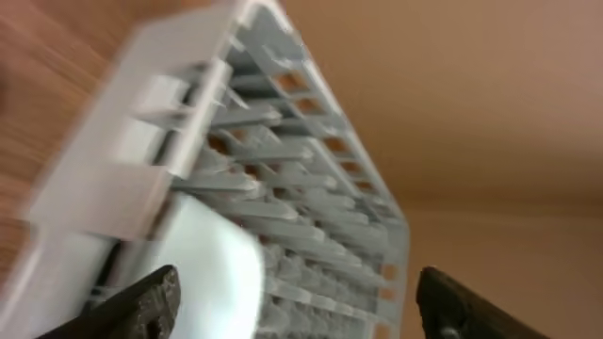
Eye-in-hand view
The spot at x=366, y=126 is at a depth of 45.2 cm.
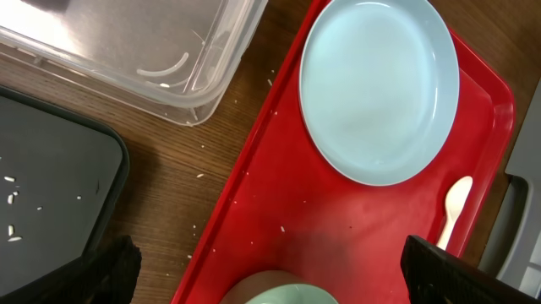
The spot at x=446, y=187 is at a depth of 32.5 cm.
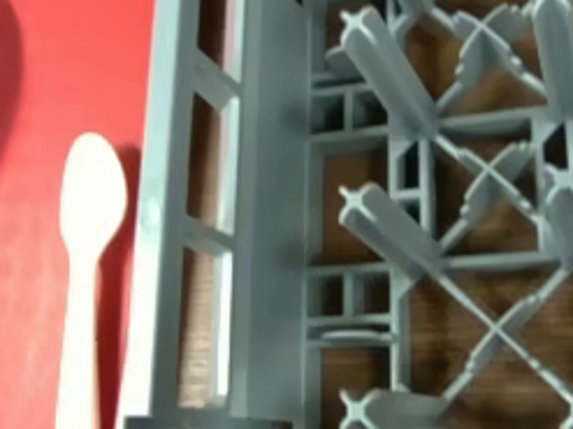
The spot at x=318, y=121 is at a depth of 29.5 cm.
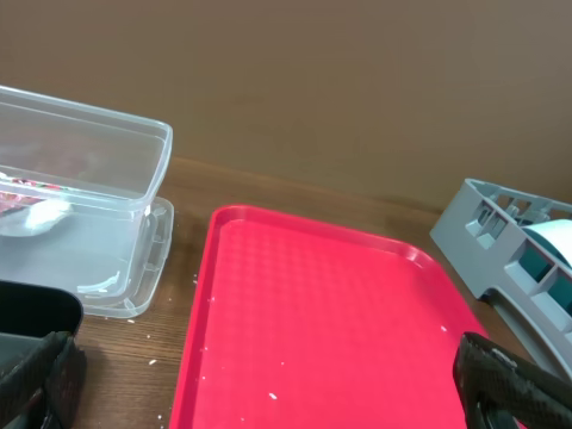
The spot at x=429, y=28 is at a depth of 54.6 cm.
